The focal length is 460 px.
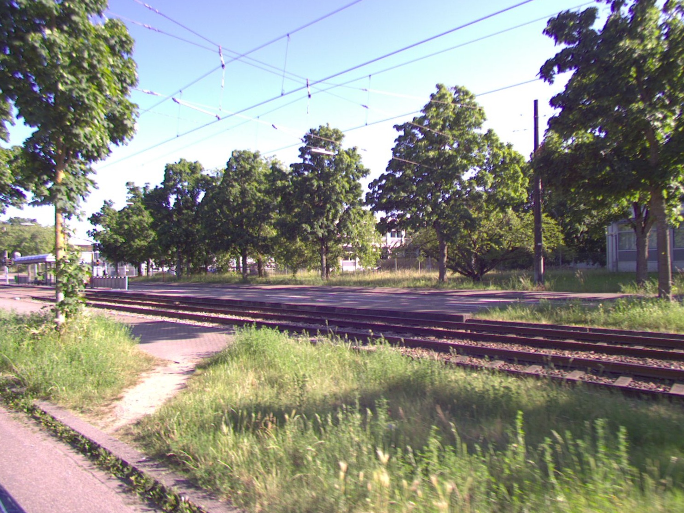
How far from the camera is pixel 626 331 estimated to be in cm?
1025

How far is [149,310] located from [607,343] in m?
16.6

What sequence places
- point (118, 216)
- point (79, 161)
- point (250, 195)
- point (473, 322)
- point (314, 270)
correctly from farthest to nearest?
1. point (118, 216)
2. point (314, 270)
3. point (250, 195)
4. point (473, 322)
5. point (79, 161)

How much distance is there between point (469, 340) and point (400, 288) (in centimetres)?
2158

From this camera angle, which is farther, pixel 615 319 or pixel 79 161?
pixel 615 319

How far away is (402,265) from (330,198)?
21.1m

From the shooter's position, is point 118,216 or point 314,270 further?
point 118,216

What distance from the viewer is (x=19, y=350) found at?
286 inches

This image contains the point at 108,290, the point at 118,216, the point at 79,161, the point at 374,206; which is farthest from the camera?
the point at 118,216

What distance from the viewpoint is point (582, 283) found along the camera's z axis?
94.8 ft

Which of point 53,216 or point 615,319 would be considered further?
point 615,319

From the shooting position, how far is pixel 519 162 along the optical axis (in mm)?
29305

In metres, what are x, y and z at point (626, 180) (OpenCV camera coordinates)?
(7.13, -1.84, 11.31)

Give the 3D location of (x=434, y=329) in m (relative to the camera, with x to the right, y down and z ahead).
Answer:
(2.47, 1.90, 12.17)

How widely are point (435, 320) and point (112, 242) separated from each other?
192ft

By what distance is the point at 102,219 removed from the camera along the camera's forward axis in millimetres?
70029

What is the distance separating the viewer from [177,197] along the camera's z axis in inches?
2212

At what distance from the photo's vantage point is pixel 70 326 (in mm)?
7756

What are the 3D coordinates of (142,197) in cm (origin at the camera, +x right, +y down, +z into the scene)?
(-2322, -667, 5460)

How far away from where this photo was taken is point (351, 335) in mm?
10804

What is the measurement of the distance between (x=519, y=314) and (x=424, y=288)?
17833mm

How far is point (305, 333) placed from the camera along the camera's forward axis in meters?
12.0

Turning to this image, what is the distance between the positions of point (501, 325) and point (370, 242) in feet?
99.9
